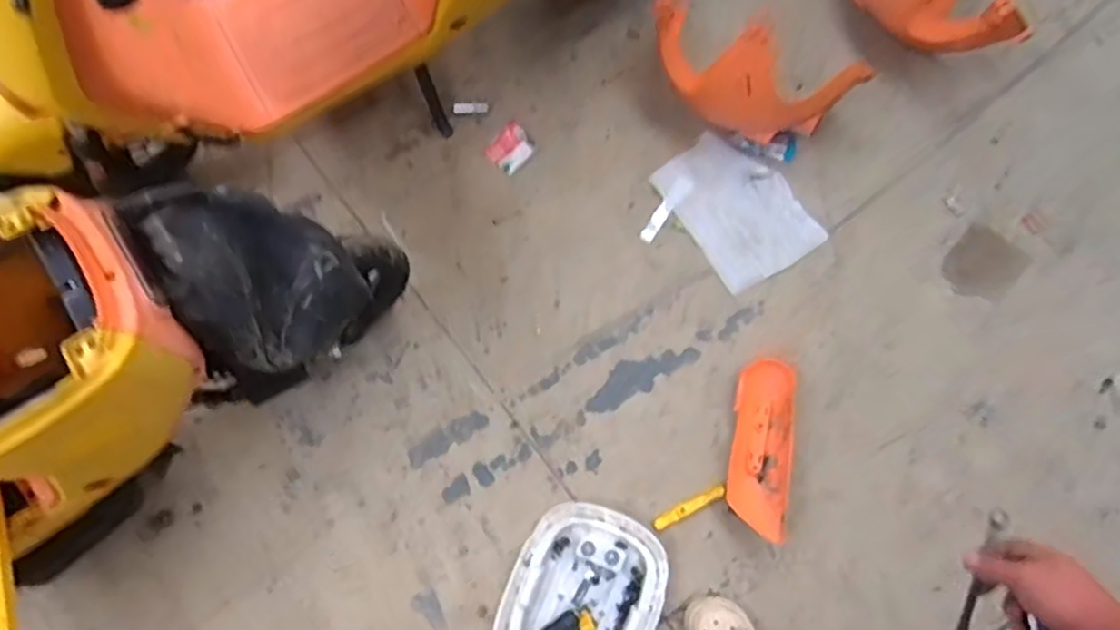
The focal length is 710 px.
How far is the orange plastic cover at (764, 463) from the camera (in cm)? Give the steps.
Endpoints: (773, 357), (754, 531)
Real size ≈ 33.1 cm
Apparent size = sqrt((773 - 754)^2 + (531 - 357)^2) = 175 px
Distance = focal length * real size / apparent size = 710 * 33.1 / 175 = 134.3 cm
